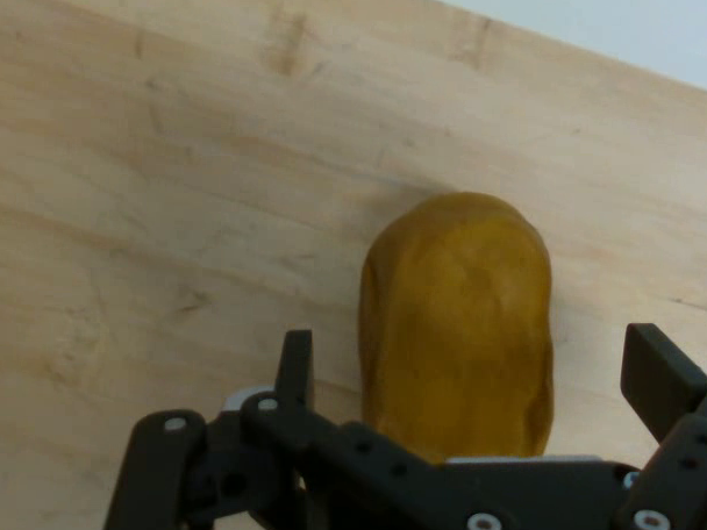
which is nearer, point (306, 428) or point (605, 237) Point (306, 428)
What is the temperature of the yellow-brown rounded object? The temperature of the object cannot be determined from the photo.
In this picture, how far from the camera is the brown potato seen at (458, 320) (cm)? 19.7cm
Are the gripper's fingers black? Yes, the gripper's fingers are black.
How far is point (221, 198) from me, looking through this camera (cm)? 24.6cm
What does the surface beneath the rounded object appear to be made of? Light-coloured wood.
